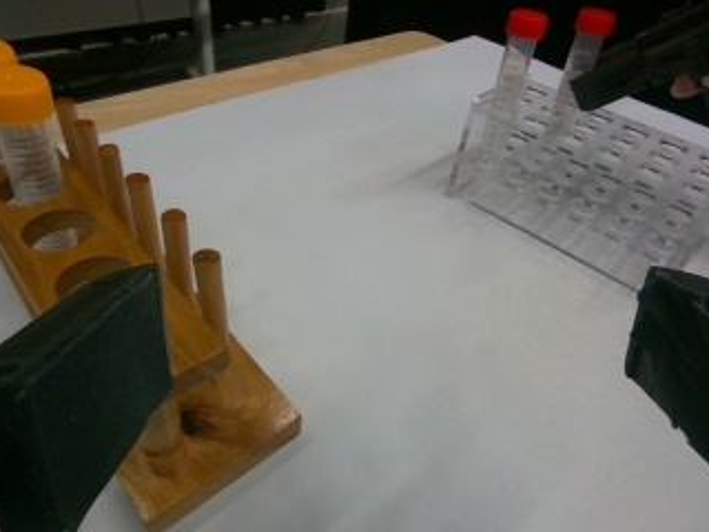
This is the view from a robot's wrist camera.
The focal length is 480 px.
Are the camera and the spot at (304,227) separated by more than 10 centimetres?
yes
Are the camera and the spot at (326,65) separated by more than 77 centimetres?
no
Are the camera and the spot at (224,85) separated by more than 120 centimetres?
no
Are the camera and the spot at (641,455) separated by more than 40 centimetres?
no
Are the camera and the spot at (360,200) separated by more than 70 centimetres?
no
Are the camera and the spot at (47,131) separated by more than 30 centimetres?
no
